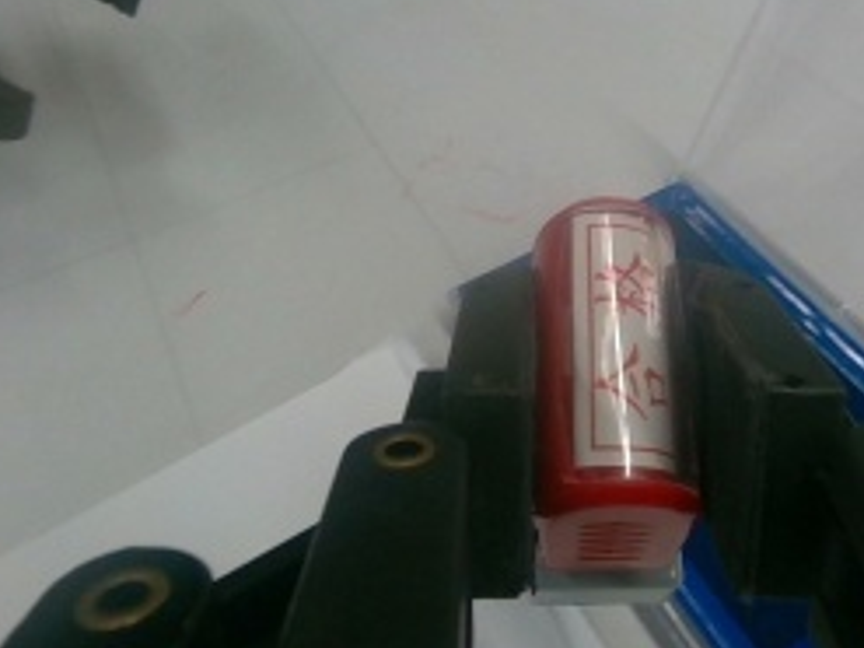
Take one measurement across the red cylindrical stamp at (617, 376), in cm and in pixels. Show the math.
Actual size ≈ 4.6 cm
Opposite edges: (617, 201), (617, 569)
Size in the image = 569 - 201 = 368 px
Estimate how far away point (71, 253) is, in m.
0.26
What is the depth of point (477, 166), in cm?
28.1
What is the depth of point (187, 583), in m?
0.06
